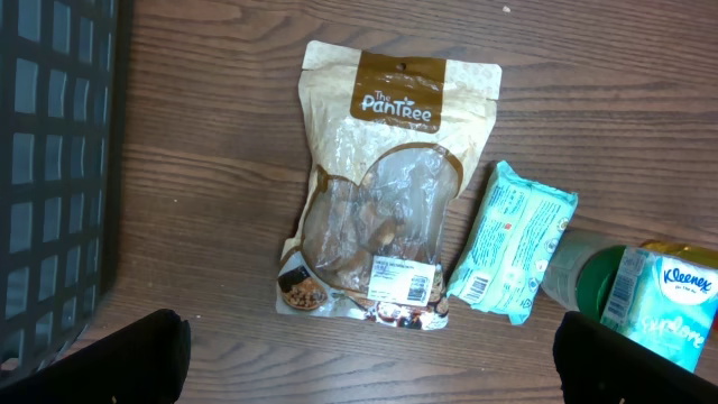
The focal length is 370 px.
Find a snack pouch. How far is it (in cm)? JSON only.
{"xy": [399, 111], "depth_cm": 27.7}
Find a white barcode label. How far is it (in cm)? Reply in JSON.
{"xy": [402, 278], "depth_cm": 28.6}
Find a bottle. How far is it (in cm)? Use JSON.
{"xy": [581, 269], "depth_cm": 26.5}
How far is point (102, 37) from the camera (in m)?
0.238
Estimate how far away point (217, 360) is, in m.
0.329
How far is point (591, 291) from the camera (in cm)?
25.0
